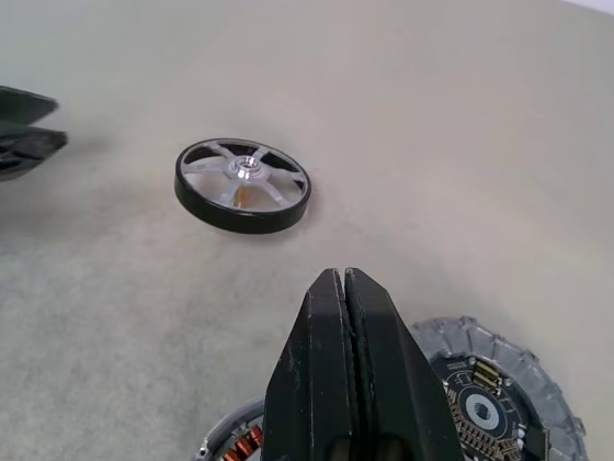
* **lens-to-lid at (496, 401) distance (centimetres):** 19.8
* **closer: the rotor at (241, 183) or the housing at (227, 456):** housing
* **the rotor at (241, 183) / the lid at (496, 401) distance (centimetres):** 17.7
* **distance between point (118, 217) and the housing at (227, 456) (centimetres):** 15.5
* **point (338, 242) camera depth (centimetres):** 26.1
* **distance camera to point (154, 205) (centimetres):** 26.2
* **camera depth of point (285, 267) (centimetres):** 24.5
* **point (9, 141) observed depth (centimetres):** 22.5
